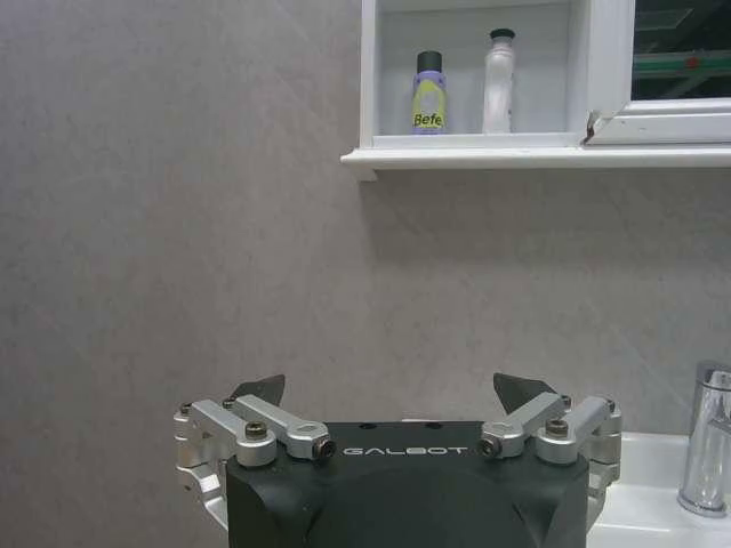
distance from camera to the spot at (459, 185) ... 26 inches
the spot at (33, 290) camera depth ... 30 inches
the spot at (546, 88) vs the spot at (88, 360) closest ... The spot at (546, 88)
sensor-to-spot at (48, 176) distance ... 30 inches
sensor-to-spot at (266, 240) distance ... 28 inches
